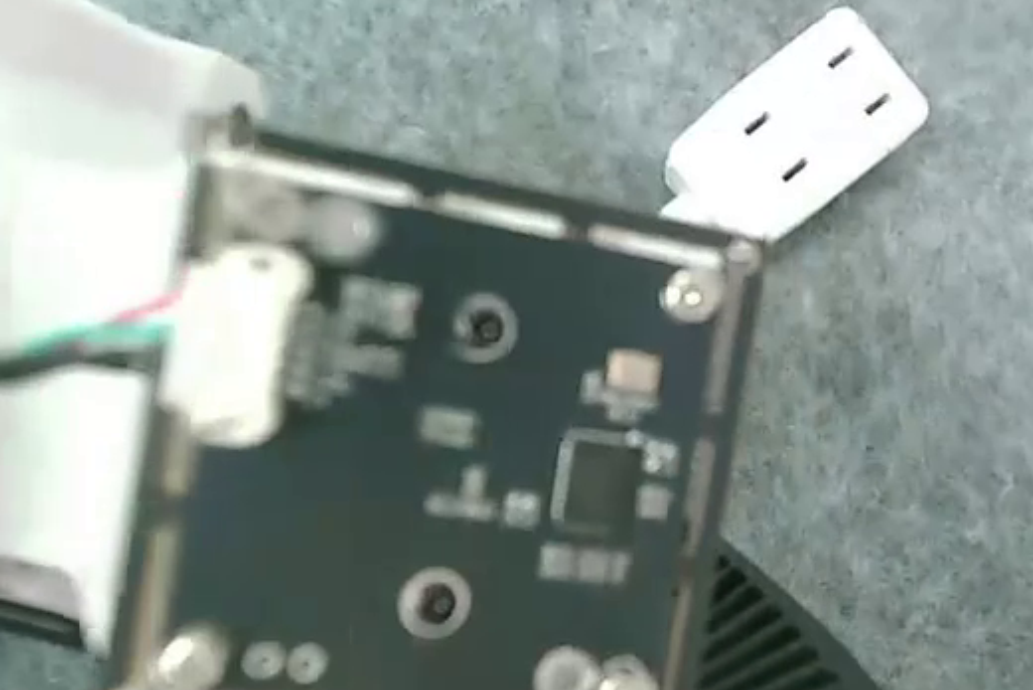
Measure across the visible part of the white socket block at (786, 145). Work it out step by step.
Physical span ≈ 3.1 cm
Opposite edges: (738, 84), (831, 201)
Apparent span = √((831 - 738)² + (201 - 84)²) = 149 px
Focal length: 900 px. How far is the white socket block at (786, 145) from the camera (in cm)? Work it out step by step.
Distance from the camera = focal length · physical span / apparent span = 900 · 3.1 / 149 = 18.7 cm
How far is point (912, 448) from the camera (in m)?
0.202
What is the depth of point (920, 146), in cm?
20.7
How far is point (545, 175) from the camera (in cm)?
20.3
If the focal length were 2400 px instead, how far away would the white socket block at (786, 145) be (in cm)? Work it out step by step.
Distance from the camera = focal length · physical span / apparent span = 2400 · 3.1 / 149 = 49.9 cm
